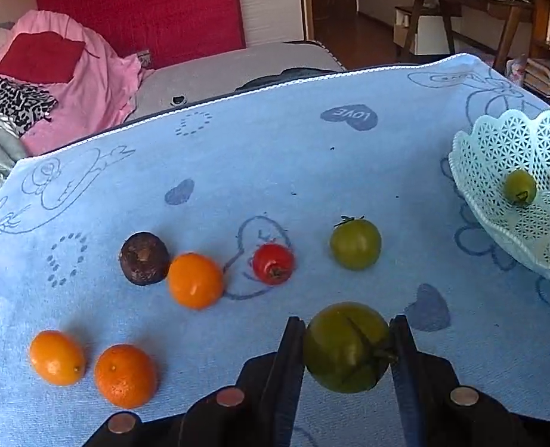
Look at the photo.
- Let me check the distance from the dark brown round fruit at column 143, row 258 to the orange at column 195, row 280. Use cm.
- 5.8 cm
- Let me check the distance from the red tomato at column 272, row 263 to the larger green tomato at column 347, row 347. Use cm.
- 14.2 cm
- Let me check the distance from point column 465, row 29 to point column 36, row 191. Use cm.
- 287.6 cm
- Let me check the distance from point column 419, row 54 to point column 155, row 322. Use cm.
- 293.1 cm
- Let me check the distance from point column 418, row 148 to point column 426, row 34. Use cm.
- 268.9 cm
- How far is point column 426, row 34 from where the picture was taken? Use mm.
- 2416 mm
